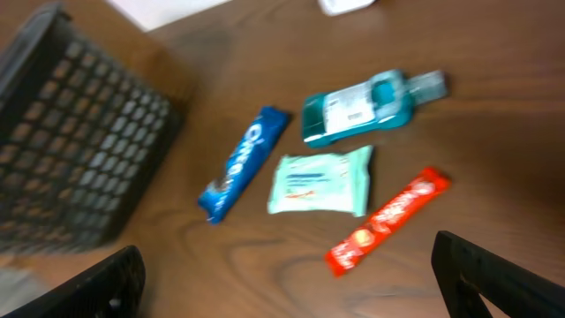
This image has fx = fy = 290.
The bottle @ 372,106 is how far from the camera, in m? 0.333 meters
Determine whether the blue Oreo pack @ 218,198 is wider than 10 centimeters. No
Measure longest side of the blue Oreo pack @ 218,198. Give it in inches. 7.6 inches
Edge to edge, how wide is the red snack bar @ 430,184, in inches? 1.1 inches
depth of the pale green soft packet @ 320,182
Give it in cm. 34.8 centimeters
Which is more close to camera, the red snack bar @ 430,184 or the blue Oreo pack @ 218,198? The red snack bar
